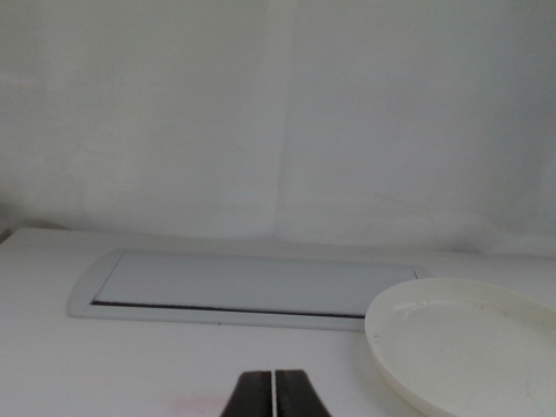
Operator: Which of the two, the white bowl located at (490, 346) or the panel located at (246, 287), is further from the camera?
Robot: the panel
Operator: Please compare pixel (363, 394) and pixel (124, 305) and say which is nearer to the camera.
Robot: Pixel (363, 394) is the nearer one.
Operator: please estimate depth for pixel (103, 234)
Use inches. Round it.
Robot: Approximately 23 in.
Operator: Next, the distance between the white bowl located at (490, 346) and the panel located at (246, 287). Use inches. Round it.
Robot: Looks like 9 in.
Operator: What's the depth to pixel (260, 268), in inches? Round it.
Robot: Looks like 21 in.
Operator: From the camera, how far is pixel (516, 180), in inches? Round it.
Robot: Roughly 22 in from the viewpoint.
